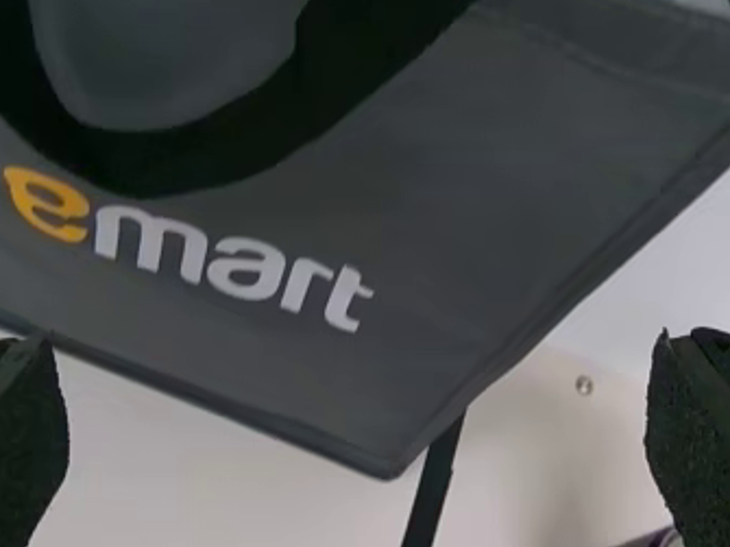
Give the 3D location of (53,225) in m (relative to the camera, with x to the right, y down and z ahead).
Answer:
(-0.128, -0.020, 0.362)

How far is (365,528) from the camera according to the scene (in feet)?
1.702

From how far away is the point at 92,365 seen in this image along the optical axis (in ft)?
1.725

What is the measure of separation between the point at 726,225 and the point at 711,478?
0.401 metres

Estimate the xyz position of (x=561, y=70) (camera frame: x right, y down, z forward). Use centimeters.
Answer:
(5.0, -5.2, 21.7)

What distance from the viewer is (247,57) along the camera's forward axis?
0.811 feet

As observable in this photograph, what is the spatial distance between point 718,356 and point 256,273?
26.6cm

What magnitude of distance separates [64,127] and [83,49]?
2.9 cm

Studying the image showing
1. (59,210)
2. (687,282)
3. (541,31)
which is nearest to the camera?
(541,31)

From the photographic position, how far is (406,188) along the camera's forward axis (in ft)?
0.918

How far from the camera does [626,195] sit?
0.253 meters

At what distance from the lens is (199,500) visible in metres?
0.504

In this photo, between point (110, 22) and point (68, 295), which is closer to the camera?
point (110, 22)

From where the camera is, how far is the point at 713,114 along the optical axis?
0.709 feet

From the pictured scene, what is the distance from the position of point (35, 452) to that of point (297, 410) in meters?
0.377

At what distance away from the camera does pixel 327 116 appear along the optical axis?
0.750ft

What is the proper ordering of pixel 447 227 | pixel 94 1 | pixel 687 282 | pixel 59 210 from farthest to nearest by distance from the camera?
1. pixel 687 282
2. pixel 59 210
3. pixel 447 227
4. pixel 94 1

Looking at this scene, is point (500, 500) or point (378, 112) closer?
point (378, 112)

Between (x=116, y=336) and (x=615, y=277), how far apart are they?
0.296 m

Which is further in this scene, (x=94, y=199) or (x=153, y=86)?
(x=94, y=199)

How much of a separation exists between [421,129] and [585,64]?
5.5 cm

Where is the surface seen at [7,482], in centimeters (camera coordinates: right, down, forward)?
(-4.1, 2.4, 10.0)

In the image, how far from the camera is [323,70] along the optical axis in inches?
8.51
